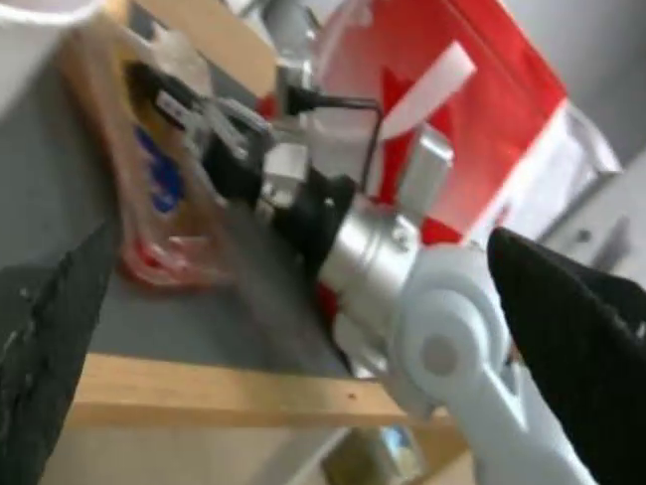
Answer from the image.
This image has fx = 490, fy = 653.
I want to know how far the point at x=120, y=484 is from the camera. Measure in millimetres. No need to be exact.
1202 mm

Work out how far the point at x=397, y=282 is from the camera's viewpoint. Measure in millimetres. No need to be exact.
361 mm

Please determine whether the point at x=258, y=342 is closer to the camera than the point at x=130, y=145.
No

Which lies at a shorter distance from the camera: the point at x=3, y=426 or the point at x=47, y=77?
The point at x=3, y=426

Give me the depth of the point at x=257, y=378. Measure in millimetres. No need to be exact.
387 mm

